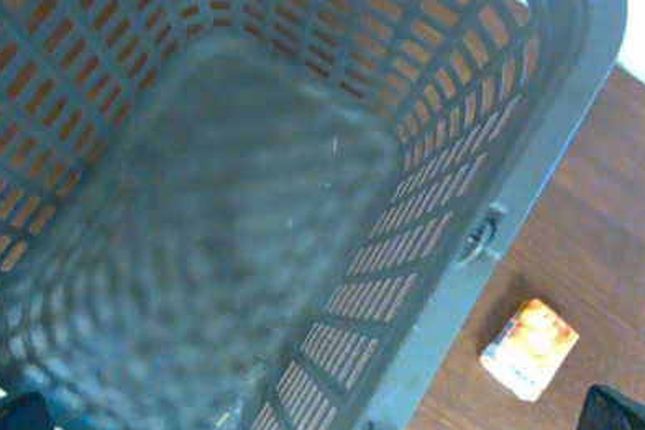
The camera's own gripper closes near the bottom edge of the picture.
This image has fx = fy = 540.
Distance from the end of the fingers to the orange box located at (527, 350), please. I need it in cm. Number only.
42.5

